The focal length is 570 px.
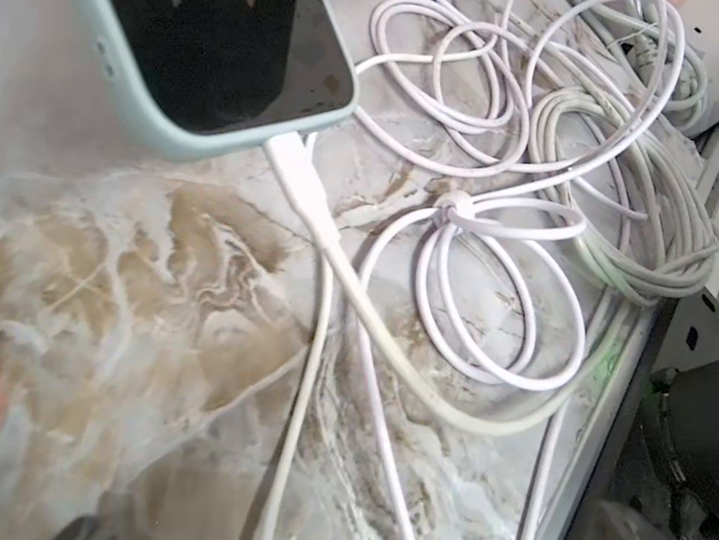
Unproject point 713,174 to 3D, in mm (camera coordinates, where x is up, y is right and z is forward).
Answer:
(67, 261, 422)

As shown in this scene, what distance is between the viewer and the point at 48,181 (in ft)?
0.571

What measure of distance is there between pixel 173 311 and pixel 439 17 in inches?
8.84

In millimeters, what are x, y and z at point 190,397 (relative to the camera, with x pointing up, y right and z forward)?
(-34, -50, 173)

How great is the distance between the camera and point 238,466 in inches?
6.80

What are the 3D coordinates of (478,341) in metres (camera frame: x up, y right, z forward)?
(-0.026, 0.048, 0.239)

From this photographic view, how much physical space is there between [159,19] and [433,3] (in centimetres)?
23.5

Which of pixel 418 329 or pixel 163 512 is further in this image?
pixel 418 329

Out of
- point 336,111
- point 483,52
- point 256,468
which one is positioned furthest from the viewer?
point 483,52

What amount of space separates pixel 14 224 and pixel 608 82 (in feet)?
1.202

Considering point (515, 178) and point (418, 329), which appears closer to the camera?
point (418, 329)

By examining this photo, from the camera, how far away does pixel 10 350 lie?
15.4cm

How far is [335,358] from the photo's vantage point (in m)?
0.202

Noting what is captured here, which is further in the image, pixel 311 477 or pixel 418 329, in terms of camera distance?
pixel 418 329

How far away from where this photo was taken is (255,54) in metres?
0.133

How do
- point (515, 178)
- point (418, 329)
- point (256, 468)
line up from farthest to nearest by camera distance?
point (515, 178), point (418, 329), point (256, 468)

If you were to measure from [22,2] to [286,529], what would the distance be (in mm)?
184

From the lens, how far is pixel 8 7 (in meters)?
0.188

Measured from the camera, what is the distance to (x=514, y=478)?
221 millimetres

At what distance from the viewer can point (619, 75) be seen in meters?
0.401

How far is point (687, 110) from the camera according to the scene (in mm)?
457

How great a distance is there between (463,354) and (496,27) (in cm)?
19.5

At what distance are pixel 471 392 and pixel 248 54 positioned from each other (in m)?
0.148
